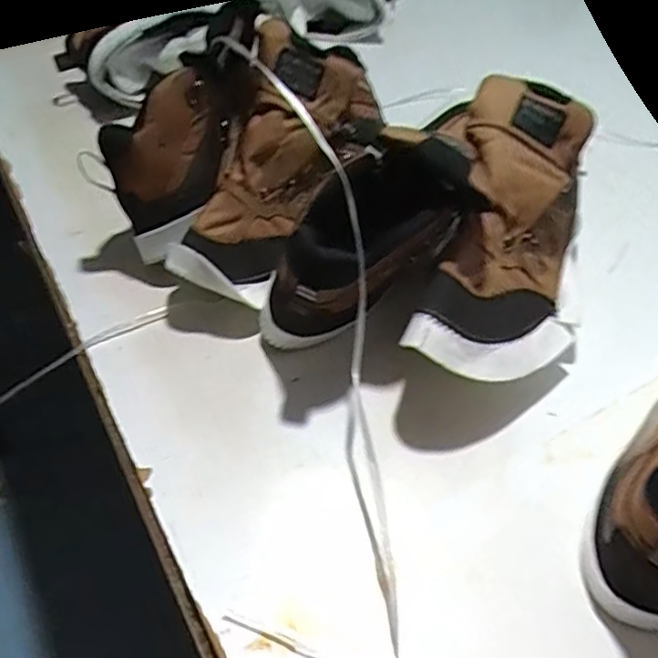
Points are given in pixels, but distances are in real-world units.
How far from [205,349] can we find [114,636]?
3.953 ft

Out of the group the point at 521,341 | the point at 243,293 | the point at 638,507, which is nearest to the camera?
the point at 638,507

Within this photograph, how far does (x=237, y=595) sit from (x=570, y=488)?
0.733ft

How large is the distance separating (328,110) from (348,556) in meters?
0.350

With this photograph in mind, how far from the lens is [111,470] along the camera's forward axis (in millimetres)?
1292

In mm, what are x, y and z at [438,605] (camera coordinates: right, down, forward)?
(62, 156, 350)

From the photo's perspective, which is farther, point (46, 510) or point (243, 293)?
point (46, 510)

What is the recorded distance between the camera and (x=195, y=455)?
42.3 centimetres

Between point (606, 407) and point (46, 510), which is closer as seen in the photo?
point (606, 407)

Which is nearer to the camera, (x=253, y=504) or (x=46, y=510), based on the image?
(x=253, y=504)

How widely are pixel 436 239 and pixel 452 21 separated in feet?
2.546

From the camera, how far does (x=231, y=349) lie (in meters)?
0.489

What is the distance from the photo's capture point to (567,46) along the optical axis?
1.200 meters

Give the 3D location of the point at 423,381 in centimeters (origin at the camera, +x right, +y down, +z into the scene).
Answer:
(7.0, 3.9, 46.2)

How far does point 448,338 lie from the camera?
40.2 cm

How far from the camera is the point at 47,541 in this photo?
131.5 centimetres

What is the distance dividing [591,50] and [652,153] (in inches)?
23.28

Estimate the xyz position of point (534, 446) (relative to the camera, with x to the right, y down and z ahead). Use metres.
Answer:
(0.143, 0.082, 0.434)

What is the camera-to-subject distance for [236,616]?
0.349m

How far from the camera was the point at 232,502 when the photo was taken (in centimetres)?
40.4

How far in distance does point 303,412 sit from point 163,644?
125.0cm

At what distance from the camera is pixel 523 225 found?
0.467 meters

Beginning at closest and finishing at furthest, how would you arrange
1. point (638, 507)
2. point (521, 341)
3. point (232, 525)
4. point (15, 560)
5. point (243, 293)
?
1. point (638, 507)
2. point (232, 525)
3. point (521, 341)
4. point (243, 293)
5. point (15, 560)
